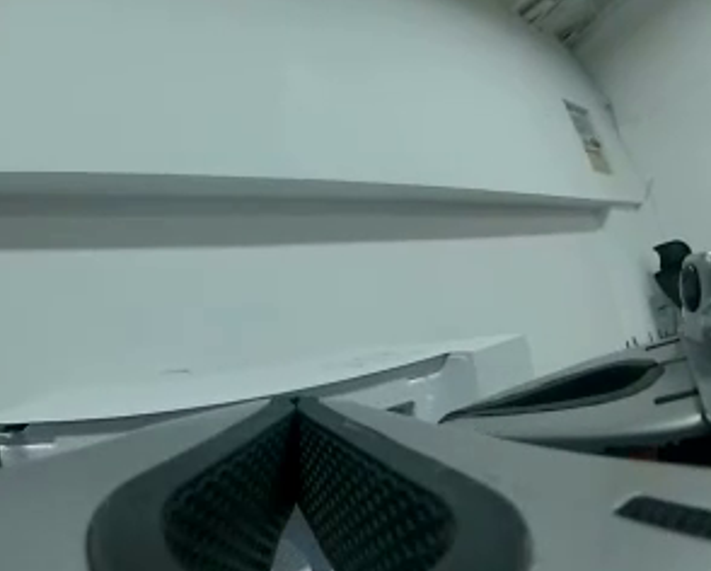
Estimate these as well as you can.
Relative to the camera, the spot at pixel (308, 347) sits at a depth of 1.05 m.
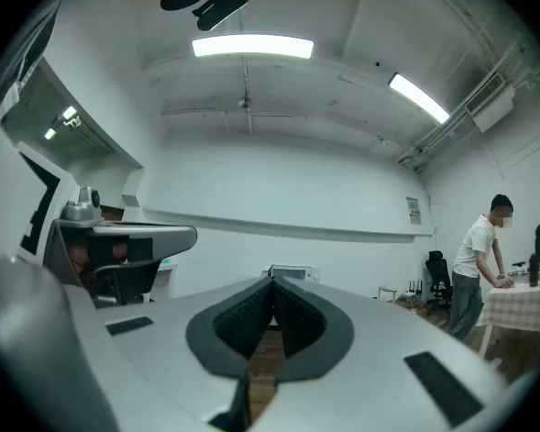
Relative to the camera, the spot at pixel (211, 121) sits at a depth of 1.99 m.
